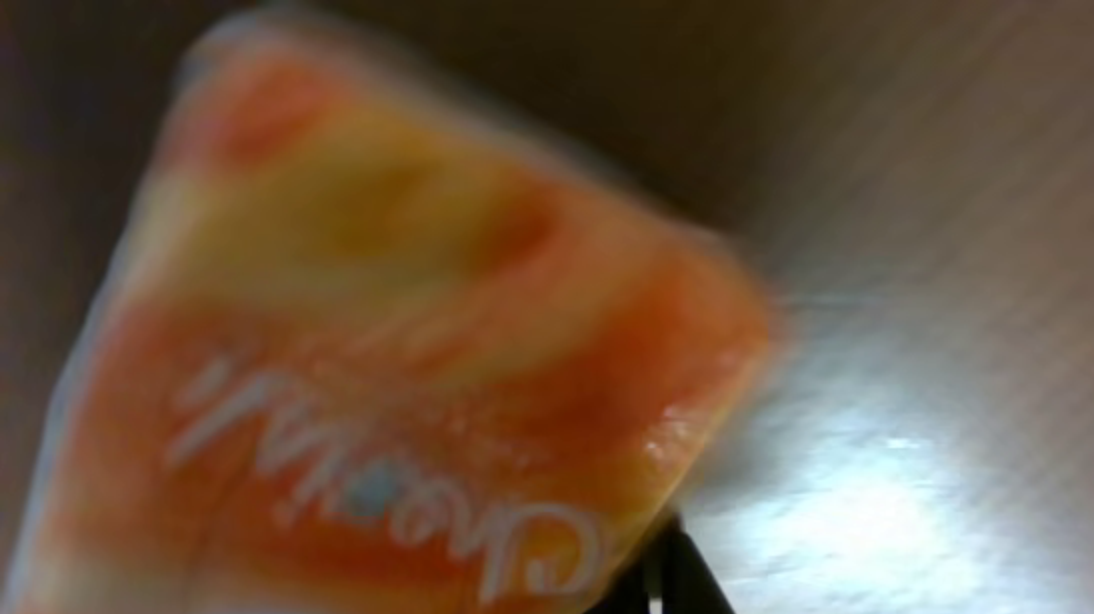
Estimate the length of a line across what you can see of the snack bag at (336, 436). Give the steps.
True size ≈ 7.7 cm
Endpoints: (85, 337), (629, 553)
Size in pixels = √((629 − 85)² + (553 − 337)²) = 585 px
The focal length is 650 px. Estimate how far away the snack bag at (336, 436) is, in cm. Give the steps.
Distance = focal length × true size ÷ size in pixels = 650 × 7.7 ÷ 585 = 8.6 cm
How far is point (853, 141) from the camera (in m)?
0.079
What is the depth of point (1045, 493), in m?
0.097
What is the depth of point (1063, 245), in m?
0.085
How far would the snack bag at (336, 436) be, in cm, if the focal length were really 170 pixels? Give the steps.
Distance = focal length × true size ÷ size in pixels = 170 × 7.7 ÷ 585 = 2.2 cm
